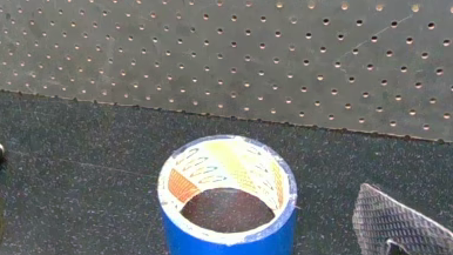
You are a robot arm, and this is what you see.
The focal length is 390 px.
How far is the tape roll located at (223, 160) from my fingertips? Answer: 197mm.
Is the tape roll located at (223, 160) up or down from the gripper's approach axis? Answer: Down.
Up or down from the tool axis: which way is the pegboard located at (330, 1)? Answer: Down.
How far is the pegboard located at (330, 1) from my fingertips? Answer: 265mm.
